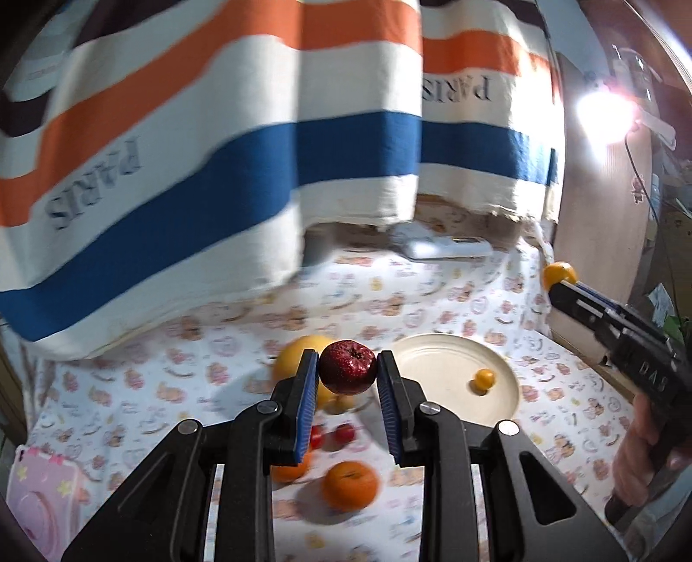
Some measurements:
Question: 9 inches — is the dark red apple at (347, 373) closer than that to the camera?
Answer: yep

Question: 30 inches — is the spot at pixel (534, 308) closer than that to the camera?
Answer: yep

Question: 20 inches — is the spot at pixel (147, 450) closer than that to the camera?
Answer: yep

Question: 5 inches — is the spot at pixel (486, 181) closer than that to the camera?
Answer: nope

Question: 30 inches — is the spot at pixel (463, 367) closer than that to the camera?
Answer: yep

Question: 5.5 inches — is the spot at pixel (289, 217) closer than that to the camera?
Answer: nope

